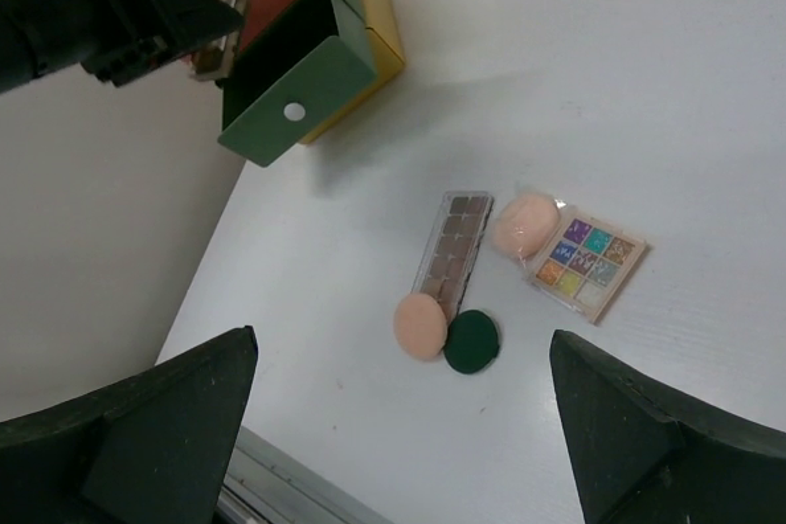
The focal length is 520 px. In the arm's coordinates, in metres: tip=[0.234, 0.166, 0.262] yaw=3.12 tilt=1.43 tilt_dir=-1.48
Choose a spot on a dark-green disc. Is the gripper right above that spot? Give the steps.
Dark-green disc: pixel (471, 346)
Going straight down, the gripper lands at: (656, 462)
Offset right in the picture ≈ -0.121 m
Offset up in the picture ≈ 0.100 m
Picture right, in the arm's axes = (cos(yaw), sin(yaw)) = (cos(3.12), sin(3.12)) = (-1.000, 0.022)
Picture up, in the arm's axes = (-sin(yaw), cos(yaw)) = (-0.022, -1.000)
Move = offset right × picture right + offset up × picture up = -0.121 × (-1.000, 0.022) + 0.100 × (-0.022, -1.000) = (0.119, -0.103) m
New position = tip + move = (0.234, 0.166) + (0.119, -0.103) = (0.353, 0.063) m
Length of the move = √(0.119² + (-0.103)²) = 0.157 m
Lined up (within 0.02 m)? 0.157 ≥ 0.02, so no
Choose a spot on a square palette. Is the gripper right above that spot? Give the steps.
Square palette: pixel (584, 265)
Going straight down, the gripper lands at: (656, 462)
Offset right in the picture ≈ -0.021 m
Offset up in the picture ≈ 0.143 m
Picture right, in the arm's axes = (cos(yaw), sin(yaw)) = (cos(3.12), sin(3.12)) = (-1.000, 0.022)
Picture up, in the arm's axes = (-sin(yaw), cos(yaw)) = (-0.022, -1.000)
Move = offset right × picture right + offset up × picture up = -0.021 × (-1.000, 0.022) + 0.143 × (-0.022, -1.000) = (0.018, -0.143) m
New position = tip + move = (0.234, 0.166) + (0.018, -0.143) = (0.252, 0.023) m
Length of the move = √(0.018² + (-0.143)²) = 0.144 m
Lined up (within 0.02 m)? 0.144 ≥ 0.02, so no
